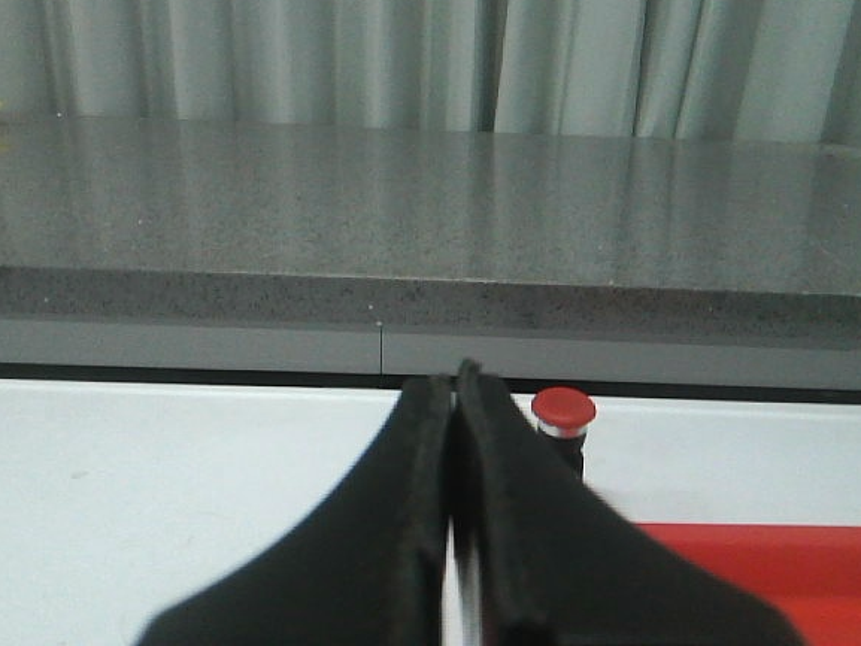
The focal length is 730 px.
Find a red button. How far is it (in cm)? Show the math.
Location: (564, 408)
Opposite edges: (531, 408), (594, 408)
Span in pixels = 594 − 531 = 63 px
Real span ≈ 3.7 cm
Distance = focal length × real span / span in pixels = 730 × 3.7 / 63 = 42.9 cm
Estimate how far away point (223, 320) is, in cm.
57.0
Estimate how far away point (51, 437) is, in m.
0.514
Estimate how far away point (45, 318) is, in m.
0.581
